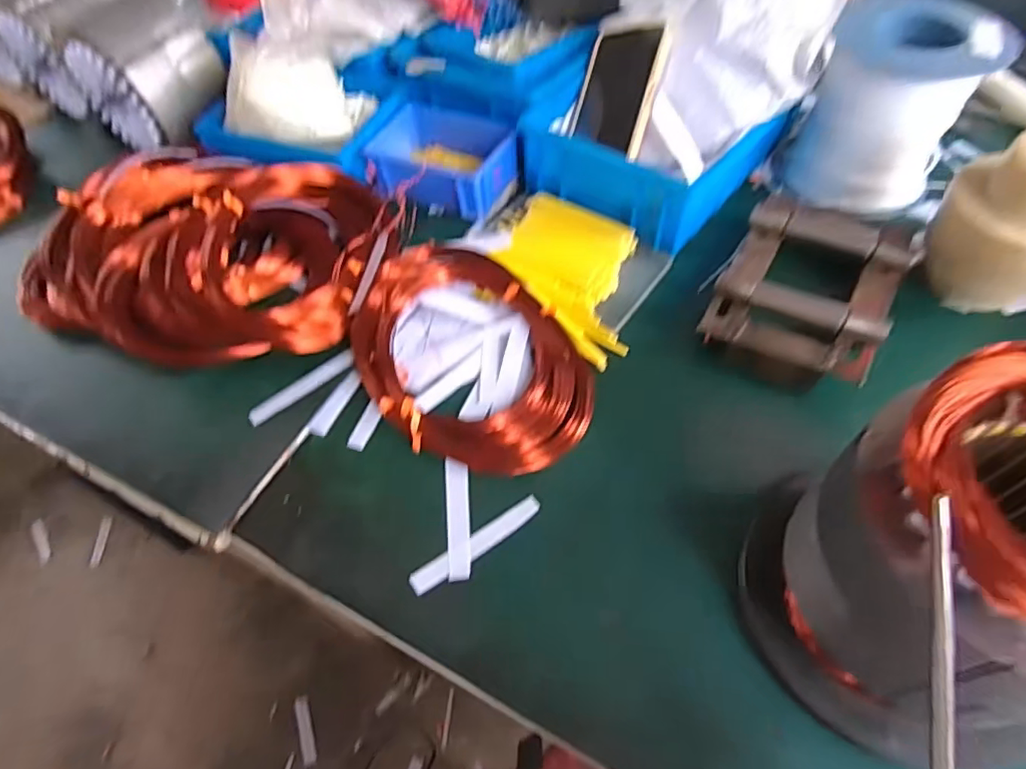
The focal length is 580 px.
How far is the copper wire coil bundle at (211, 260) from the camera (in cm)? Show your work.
Edges: (34, 250), (374, 274)
True span ≈ 32.9 cm
Span in pixels = √((374 − 34)² + (274 − 250)²) = 341 px
Distance = focal length × true span / span in pixels = 580 × 32.9 / 341 = 56.0 cm
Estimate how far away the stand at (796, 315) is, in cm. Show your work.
Edges: (841, 213), (773, 382)
True span ≈ 16.0 cm
Span in pixels = √((841 − 773)² + (382 − 213)²) = 182 px
Distance = focal length × true span / span in pixels = 580 × 16.0 / 182 = 51.0 cm
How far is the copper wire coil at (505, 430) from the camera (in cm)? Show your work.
Edges: (378, 270), (557, 462)
True span ≈ 22.1 cm
Span in pixels = √((557 − 378)² + (462 − 270)²) = 262 px
Distance = focal length × true span / span in pixels = 580 × 22.1 / 262 = 48.9 cm
